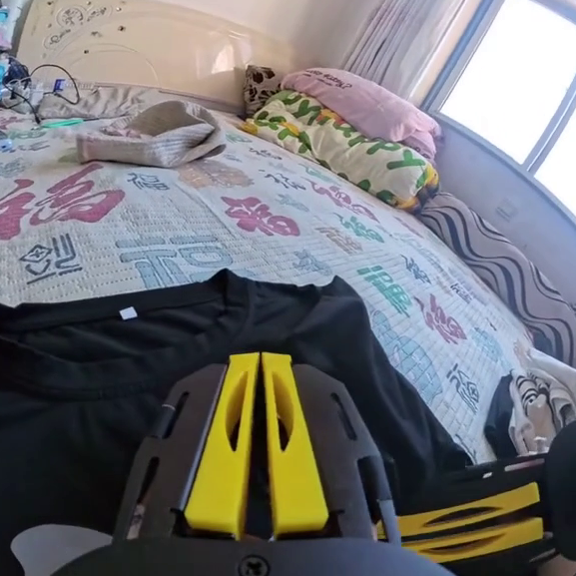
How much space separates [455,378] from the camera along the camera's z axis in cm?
37.8

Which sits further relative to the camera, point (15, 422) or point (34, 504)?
point (15, 422)

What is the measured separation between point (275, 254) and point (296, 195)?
0.32 metres

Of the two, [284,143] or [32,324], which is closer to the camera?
[32,324]

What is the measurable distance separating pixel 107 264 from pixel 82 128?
74.6 cm

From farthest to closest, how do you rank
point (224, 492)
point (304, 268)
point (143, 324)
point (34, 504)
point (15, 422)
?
point (304, 268) → point (143, 324) → point (15, 422) → point (34, 504) → point (224, 492)

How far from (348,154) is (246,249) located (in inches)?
43.72

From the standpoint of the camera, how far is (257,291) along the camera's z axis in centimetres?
31.6

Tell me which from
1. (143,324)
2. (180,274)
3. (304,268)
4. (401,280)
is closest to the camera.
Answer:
(143,324)

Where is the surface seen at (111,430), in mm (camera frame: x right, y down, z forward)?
(-113, 86, 139)

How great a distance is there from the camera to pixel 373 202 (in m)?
1.09

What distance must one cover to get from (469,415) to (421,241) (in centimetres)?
74.7

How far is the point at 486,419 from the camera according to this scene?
340 mm

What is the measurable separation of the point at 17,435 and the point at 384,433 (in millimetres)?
291

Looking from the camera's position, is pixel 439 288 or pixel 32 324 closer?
pixel 32 324

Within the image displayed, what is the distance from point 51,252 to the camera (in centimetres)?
24.1

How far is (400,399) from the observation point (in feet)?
0.87

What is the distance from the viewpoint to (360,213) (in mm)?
815

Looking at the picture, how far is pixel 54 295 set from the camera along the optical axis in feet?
0.66

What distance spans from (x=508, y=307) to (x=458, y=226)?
0.45m

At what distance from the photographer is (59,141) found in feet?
1.72

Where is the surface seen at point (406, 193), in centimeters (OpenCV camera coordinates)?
(53.8, -44.7, 121.3)

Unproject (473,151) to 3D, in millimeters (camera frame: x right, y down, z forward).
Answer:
(1117, -877, 1429)
